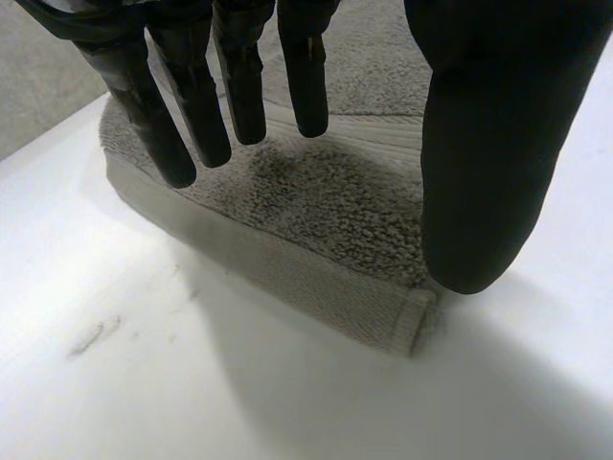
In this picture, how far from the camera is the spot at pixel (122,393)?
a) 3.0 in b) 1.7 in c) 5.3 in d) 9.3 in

c) 5.3 in

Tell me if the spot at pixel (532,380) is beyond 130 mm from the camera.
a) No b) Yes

a) No

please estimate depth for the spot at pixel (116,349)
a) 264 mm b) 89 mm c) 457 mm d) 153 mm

d) 153 mm

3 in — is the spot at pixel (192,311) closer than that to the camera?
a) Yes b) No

b) No

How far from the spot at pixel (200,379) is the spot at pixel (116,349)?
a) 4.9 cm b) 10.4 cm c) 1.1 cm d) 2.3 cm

a) 4.9 cm

